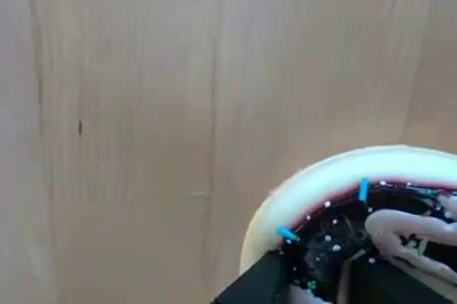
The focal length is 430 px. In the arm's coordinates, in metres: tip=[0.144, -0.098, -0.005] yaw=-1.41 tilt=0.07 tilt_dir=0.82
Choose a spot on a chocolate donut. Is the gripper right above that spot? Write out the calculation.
Chocolate donut: at (411, 206)
Going straight down, the gripper lands at: (304, 267)
Error right in the image ≈ 0.022 m
Error up in the image ≈ 0.021 m
Image right, in the arm's axes = (cos(yaw), sin(yaw)) = (cos(-1.41), sin(-1.41)) = (0.160, -0.987)
Image up, in the arm's axes = (-sin(yaw), cos(yaw)) = (0.987, 0.160)
Move = error right × image right + error up × image up = 0.022 × (0.160, -0.987) + 0.021 × (0.987, 0.160) = (0.024, -0.018) m
Target = tip + move = (0.144, -0.098) + (0.024, -0.018) = (0.168, -0.116) m
Length of the move = √(0.024² + (-0.018)²) = 0.030 m
Lined up (within 0.02 m)? 0.030 ≥ 0.02, so no
